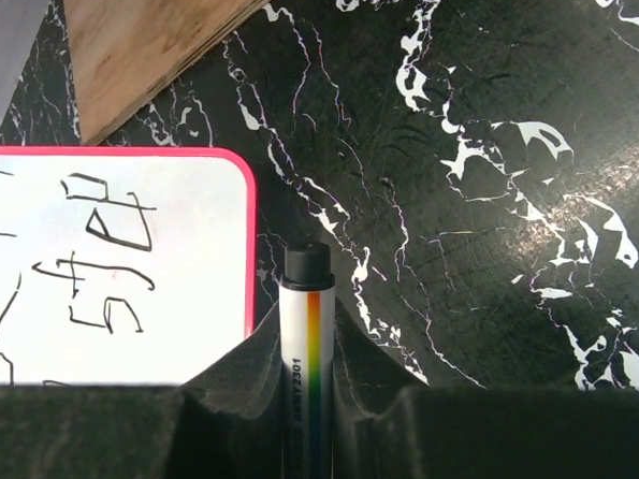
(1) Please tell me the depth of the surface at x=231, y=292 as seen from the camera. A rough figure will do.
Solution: About 0.28 meters.
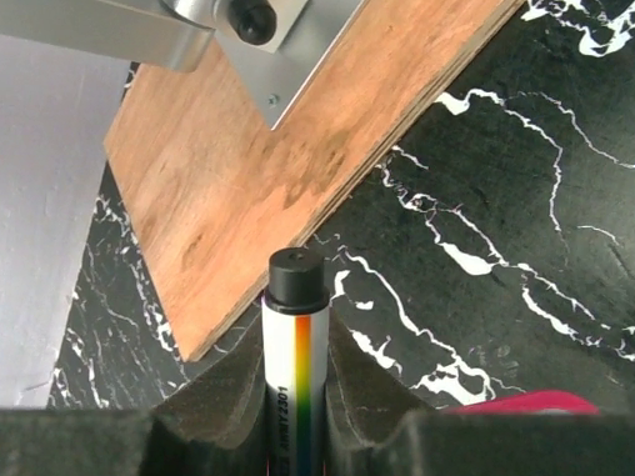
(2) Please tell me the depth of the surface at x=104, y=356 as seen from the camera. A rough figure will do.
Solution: About 0.50 meters.
